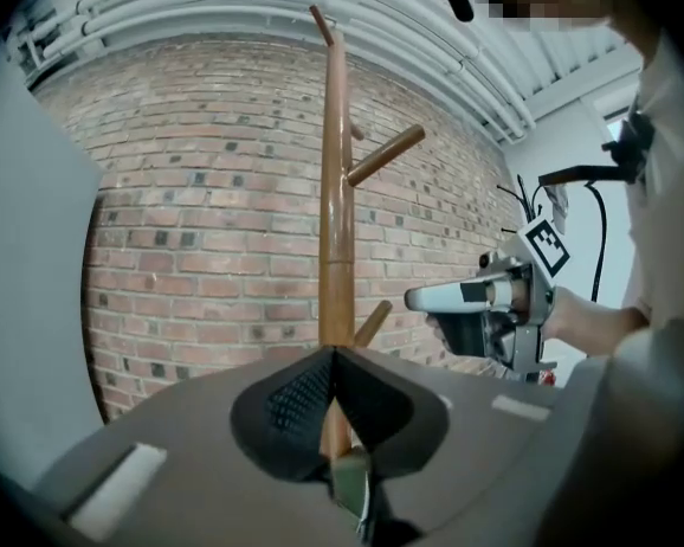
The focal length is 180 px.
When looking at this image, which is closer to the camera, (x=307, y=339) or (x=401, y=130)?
(x=307, y=339)

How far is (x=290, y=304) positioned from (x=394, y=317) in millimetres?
341

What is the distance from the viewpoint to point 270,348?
0.43 meters

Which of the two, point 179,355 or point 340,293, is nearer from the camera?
point 340,293

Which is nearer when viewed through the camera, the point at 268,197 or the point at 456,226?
the point at 268,197

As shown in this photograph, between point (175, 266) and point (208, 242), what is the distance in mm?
109

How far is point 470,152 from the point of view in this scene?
0.94 metres

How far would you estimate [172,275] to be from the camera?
0.34 m

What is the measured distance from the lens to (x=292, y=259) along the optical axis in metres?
0.47

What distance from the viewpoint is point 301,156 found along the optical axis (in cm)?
48.5

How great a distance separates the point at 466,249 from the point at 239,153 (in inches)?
39.71

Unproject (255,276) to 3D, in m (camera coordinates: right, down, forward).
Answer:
(-0.221, 0.009, 0.428)

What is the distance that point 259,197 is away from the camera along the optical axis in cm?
43.7

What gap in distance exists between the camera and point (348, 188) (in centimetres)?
15.7

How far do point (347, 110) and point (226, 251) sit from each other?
40.7 cm

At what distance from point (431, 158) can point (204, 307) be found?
1.08 m

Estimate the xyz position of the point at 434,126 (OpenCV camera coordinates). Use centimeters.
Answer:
(56.2, -86.3, 79.7)

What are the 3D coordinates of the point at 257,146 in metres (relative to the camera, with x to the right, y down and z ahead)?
(-0.256, -0.385, 0.434)

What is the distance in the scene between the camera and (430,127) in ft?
2.54

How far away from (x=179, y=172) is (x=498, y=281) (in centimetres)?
70.5

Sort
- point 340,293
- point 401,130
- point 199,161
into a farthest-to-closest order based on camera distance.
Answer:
1. point 401,130
2. point 199,161
3. point 340,293

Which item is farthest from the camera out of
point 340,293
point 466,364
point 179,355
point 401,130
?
point 466,364

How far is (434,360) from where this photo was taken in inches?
25.72
